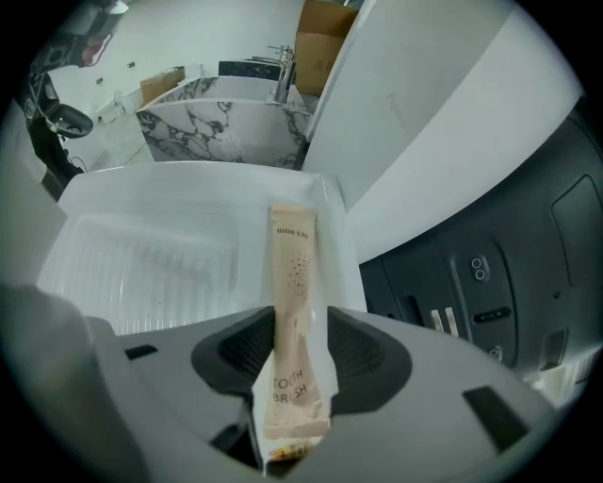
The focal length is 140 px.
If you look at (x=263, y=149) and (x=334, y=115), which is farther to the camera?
(x=263, y=149)

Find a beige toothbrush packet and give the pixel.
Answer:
(291,274)

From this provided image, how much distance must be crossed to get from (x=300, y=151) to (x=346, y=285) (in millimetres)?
398

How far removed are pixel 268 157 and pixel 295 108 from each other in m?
0.156

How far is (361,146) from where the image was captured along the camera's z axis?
13.3cm

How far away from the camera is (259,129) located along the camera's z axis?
0.998 feet

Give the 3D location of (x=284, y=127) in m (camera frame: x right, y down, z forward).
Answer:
(-0.043, -0.287, 0.309)

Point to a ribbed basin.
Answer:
[142, 260]

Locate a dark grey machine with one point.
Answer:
(490, 274)

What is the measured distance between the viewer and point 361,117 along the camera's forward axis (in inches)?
4.93

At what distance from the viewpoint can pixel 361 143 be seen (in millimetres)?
132

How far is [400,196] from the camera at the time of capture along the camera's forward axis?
0.141 metres

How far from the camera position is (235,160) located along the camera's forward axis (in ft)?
1.235

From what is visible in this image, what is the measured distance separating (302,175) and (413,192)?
5.34 inches

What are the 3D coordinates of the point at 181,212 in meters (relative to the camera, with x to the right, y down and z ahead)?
(-0.142, -0.032, 0.138)

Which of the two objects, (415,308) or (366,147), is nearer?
(366,147)

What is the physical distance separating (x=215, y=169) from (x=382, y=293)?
532 millimetres

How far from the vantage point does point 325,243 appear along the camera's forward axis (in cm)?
14.1

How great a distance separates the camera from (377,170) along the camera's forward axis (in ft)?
0.378

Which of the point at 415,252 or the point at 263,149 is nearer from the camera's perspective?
the point at 415,252
